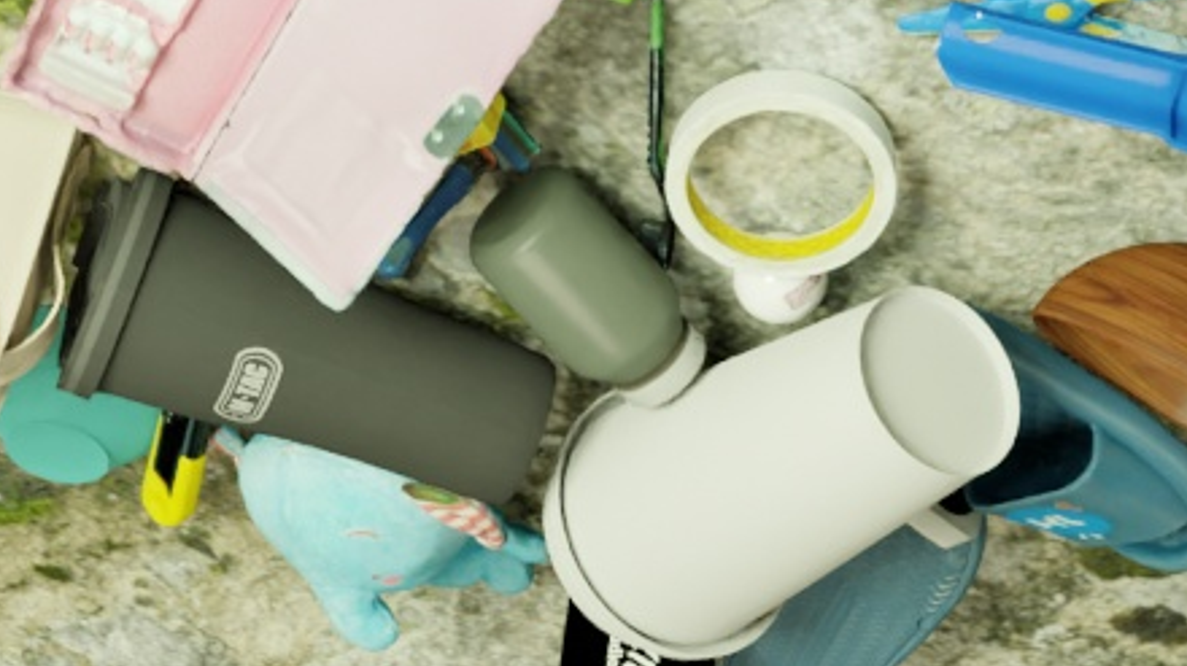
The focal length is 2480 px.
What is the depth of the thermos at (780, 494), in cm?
108.5
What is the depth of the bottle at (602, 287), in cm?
107.1
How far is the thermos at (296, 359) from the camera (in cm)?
110.7
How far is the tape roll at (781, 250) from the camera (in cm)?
102.0
